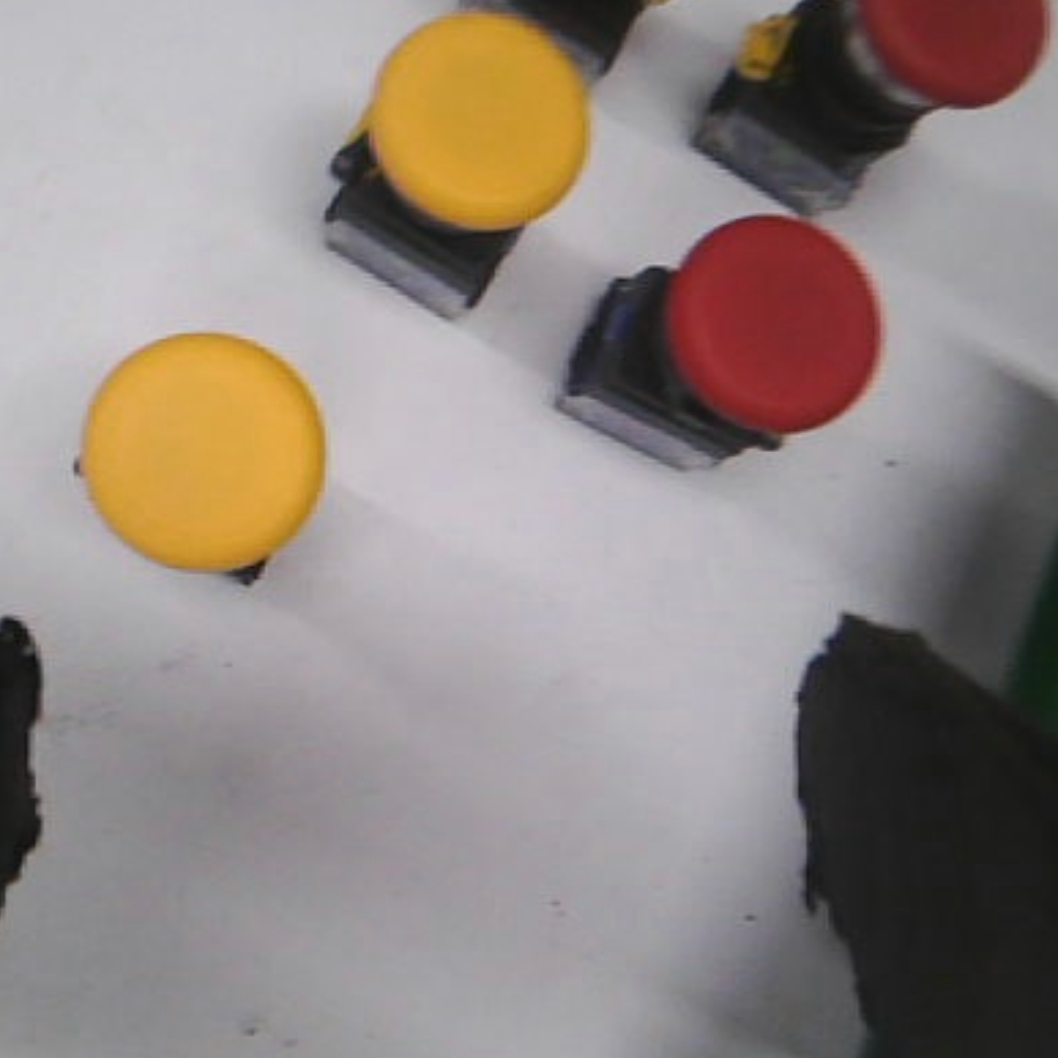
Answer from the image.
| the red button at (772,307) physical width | 4 centimetres. |
